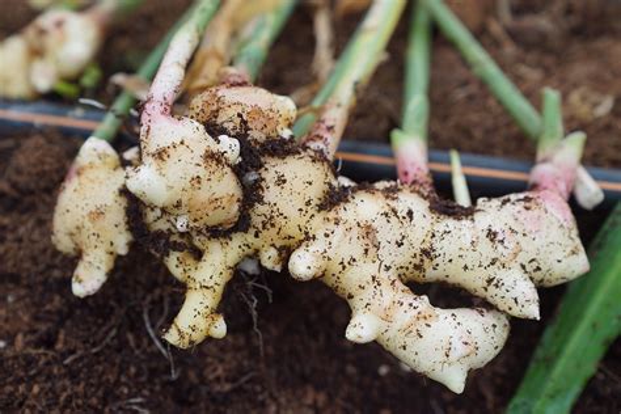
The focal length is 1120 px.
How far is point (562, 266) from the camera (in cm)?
45.7
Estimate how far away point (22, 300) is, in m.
0.493
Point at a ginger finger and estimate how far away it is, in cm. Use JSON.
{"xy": [400, 308], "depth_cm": 42.8}
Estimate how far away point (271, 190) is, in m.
0.438
